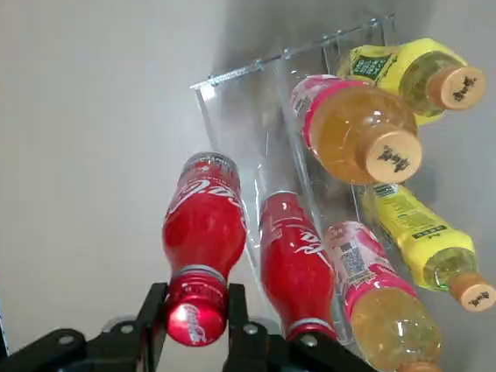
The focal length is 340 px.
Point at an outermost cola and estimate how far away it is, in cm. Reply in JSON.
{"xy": [201, 230], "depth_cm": 18.1}
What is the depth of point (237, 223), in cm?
19.5
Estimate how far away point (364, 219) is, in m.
0.468
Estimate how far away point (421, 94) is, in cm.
25.7
